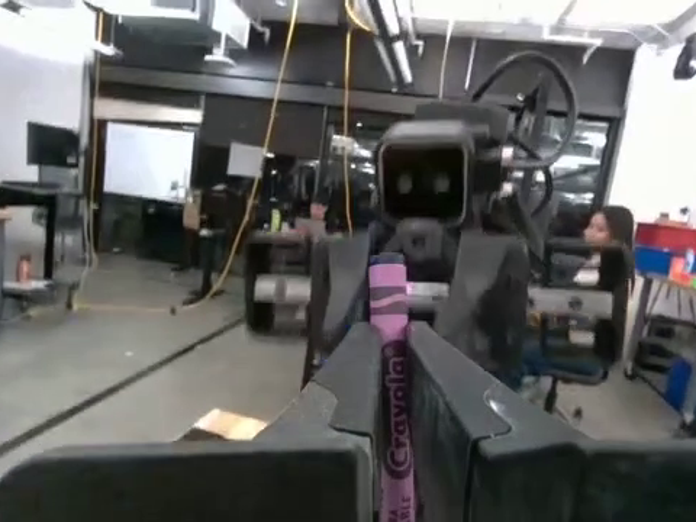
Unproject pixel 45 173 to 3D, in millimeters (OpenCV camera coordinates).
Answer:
(-2102, -610, 3244)

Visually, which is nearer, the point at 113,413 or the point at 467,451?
the point at 467,451

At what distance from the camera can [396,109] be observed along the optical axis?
3.946m

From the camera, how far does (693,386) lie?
2.990 metres

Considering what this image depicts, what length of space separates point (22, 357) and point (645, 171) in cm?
453.2

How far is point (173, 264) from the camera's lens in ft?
14.881

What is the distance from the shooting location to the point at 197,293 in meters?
3.981

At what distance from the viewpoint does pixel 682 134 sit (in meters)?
3.639

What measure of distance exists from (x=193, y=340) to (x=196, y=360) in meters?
0.375

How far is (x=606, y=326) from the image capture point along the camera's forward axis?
24.5 cm

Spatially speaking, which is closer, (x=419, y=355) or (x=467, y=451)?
(x=467, y=451)

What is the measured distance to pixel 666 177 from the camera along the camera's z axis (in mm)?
3674

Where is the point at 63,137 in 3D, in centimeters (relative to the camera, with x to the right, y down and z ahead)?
(-185.8, -80.8, 304.6)

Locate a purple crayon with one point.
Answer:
(386, 380)

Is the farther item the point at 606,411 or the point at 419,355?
the point at 606,411

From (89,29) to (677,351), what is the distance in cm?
525.4

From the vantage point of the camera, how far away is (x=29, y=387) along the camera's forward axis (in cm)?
227.3

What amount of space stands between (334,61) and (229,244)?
174.9 centimetres
